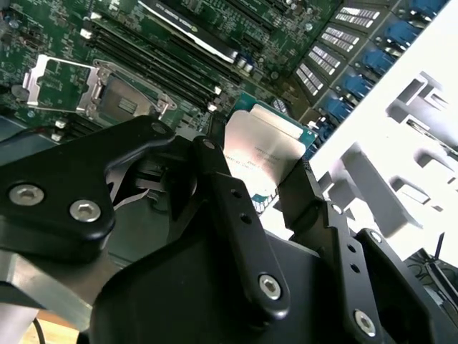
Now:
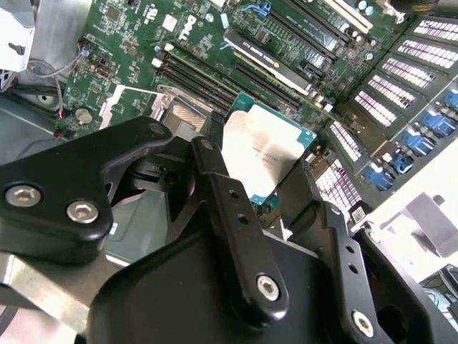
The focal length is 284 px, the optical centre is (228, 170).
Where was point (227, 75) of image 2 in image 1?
[163, 48]
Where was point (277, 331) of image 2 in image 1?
on the gripper
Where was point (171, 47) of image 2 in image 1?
[97, 17]
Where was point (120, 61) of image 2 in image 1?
[52, 34]
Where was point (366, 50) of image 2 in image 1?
[305, 20]
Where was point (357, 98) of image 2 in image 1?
[298, 71]
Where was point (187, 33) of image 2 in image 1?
[117, 2]
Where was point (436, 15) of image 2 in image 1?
out of view
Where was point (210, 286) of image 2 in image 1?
on the gripper
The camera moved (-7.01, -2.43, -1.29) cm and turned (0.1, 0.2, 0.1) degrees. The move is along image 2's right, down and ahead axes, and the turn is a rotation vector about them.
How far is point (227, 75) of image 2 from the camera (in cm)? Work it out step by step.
Match in image 1: (163, 48)
Lens distortion: small
With the camera's turn undone = (163, 48) rotated by (-0.1, -0.2, -0.1) degrees = (162, 49)
Disparity in x = 162 − 227 = -65 px
Pixels from centre = 162 − 228 = -66 px
Depth = (focal length × move right − pixels from centre × move ahead) / disparity = (284 × (-7.01) − (-66) × (-1.29)) / (-65) = (-1990.84 − 85.14) / (-65) = -2075.98 / (-65) = 31.9 cm
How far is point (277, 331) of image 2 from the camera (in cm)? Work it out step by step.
Match in image 1: it moves with the camera, so can't triangulate
Depth ≈ 6.3 cm
